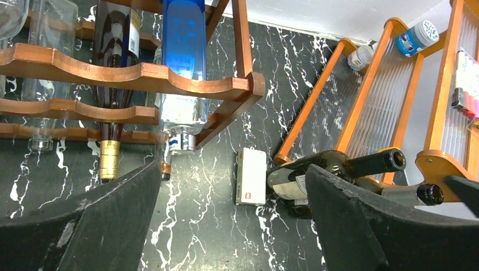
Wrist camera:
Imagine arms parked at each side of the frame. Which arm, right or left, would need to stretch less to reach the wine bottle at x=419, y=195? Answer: right
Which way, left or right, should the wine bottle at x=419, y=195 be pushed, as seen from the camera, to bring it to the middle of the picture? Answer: left
